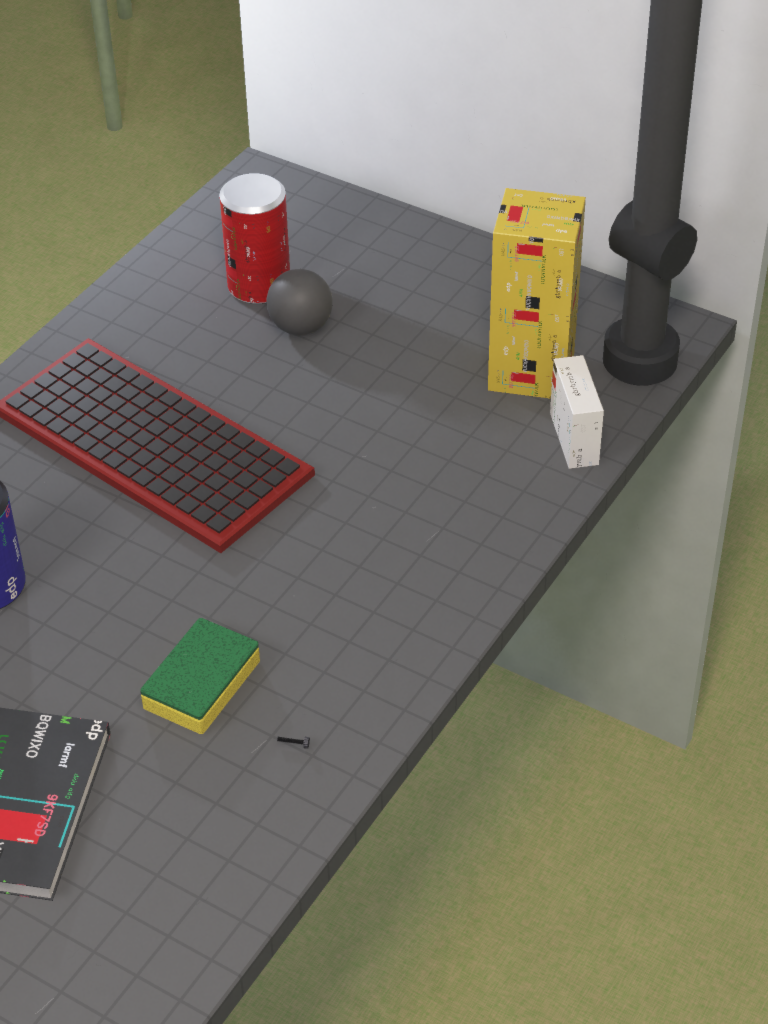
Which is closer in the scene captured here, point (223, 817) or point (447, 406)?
point (223, 817)

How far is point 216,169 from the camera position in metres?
3.414

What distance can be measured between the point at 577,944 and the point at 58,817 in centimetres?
94.6

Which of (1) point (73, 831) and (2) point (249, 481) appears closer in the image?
(1) point (73, 831)

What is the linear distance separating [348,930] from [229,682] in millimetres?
787

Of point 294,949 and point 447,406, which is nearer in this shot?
point 447,406

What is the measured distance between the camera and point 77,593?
172.4cm

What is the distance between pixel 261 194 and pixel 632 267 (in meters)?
0.381

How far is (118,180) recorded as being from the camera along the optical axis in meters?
3.395

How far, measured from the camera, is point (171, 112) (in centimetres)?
354.2

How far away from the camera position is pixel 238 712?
1626mm

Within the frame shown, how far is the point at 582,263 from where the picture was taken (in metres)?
2.070

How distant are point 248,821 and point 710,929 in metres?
0.943

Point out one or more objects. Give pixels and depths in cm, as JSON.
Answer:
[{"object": "keyboard", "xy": [155, 444], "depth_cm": 183.4}, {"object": "ball", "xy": [299, 302], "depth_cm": 192.2}]

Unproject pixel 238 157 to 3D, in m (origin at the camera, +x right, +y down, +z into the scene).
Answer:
(-0.164, -0.400, 2.191)

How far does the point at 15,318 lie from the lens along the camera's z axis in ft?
10.273

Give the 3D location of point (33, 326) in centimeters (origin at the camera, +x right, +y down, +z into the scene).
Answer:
(-56.3, -29.8, 311.7)

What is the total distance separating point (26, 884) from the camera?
148.8 centimetres
